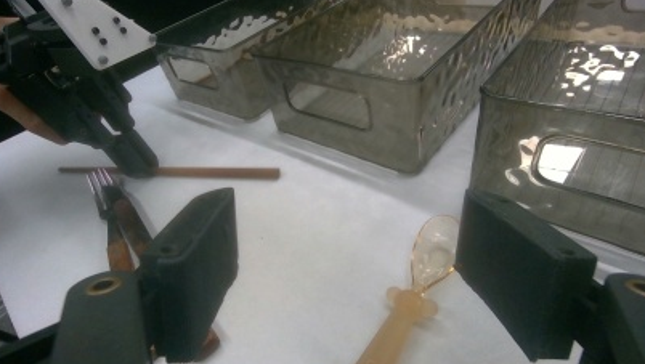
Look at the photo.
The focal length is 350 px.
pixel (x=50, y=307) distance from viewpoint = 226 millimeters
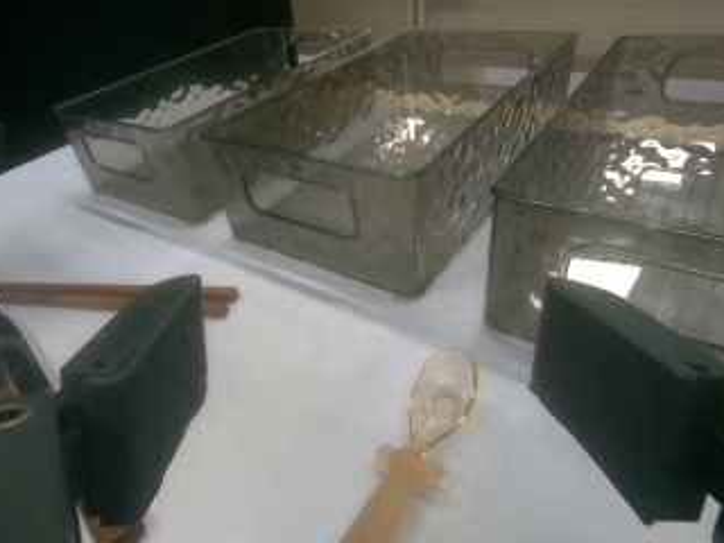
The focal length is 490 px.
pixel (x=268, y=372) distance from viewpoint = 244 millimeters
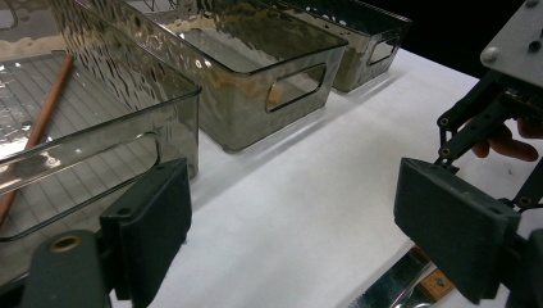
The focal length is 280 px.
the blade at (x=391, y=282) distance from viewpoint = 169 millimeters
